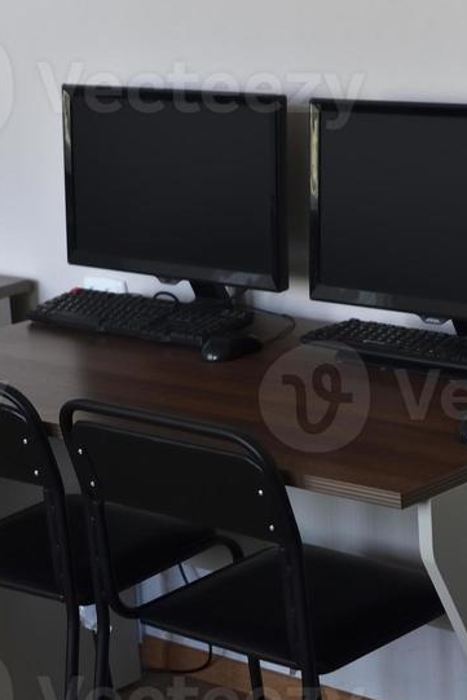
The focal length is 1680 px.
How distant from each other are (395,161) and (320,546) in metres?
0.70

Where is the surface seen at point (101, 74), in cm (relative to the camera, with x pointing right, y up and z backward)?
(-26, 54, -330)

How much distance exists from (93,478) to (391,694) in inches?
38.3

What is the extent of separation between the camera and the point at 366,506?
3067 mm

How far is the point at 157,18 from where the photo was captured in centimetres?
320

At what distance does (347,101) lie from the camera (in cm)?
284

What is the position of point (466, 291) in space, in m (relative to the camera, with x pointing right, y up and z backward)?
(0.37, 0.09, -2.69)

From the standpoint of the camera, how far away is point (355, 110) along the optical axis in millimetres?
2782

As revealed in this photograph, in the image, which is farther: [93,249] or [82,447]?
[93,249]

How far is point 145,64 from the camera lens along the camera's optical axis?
10.6 feet

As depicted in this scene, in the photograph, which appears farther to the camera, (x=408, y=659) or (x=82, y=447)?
(x=408, y=659)

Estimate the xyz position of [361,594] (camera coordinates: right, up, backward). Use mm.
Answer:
(194, -370, -2531)

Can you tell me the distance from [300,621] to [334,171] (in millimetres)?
863

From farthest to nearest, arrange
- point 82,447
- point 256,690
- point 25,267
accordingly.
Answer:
1. point 25,267
2. point 256,690
3. point 82,447

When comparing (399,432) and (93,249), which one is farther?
(93,249)

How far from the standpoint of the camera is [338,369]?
2782 mm

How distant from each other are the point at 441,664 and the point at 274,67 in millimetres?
1119

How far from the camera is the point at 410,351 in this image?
2719 mm

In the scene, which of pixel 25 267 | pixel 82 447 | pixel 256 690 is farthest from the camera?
pixel 25 267

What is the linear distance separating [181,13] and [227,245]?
1.55 feet

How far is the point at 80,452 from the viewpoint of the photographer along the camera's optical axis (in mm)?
2420

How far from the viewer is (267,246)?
9.68 ft

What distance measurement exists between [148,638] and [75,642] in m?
0.89
